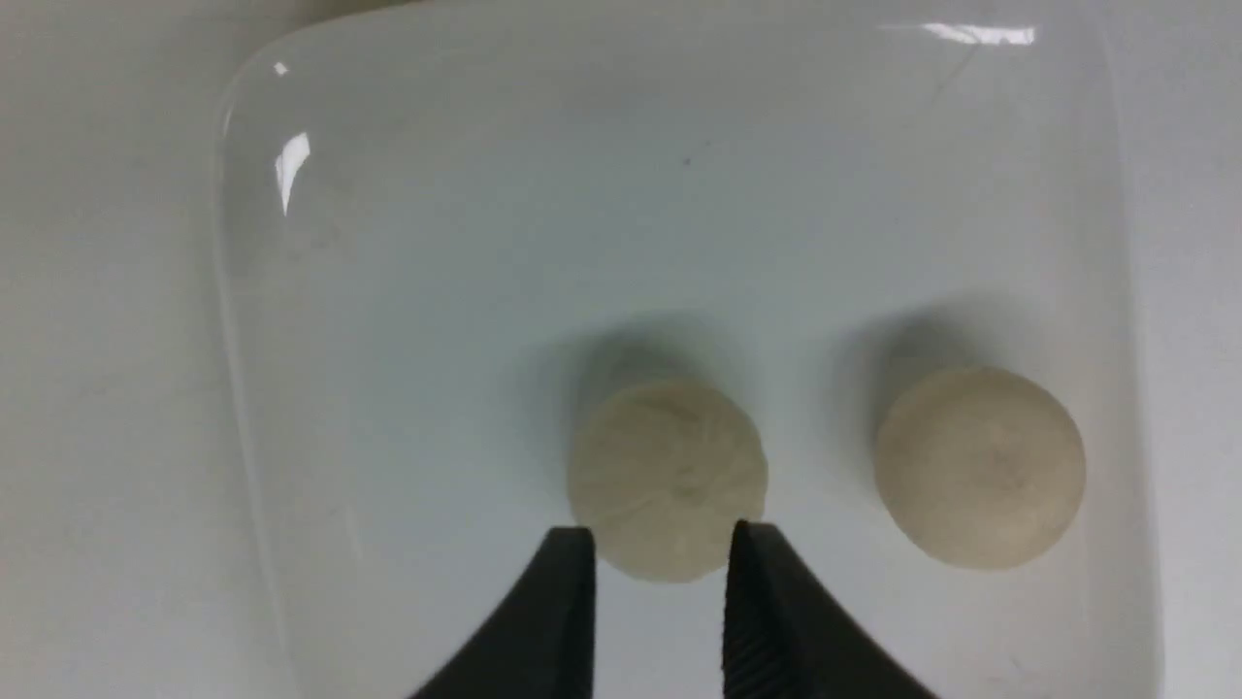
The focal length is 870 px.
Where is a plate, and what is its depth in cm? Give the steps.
Pixel: (437, 292)
Endpoints: (232, 349), (1133, 349)
Size in pixels = 1133 - 232 = 901 px
Physical size ≈ 26.1 cm
Depth = focal length · physical size / size in pixels = 870 · 26.1 / 901 = 25.2 cm
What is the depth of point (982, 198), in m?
0.25
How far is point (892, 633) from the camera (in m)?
0.26
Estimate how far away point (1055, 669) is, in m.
0.27
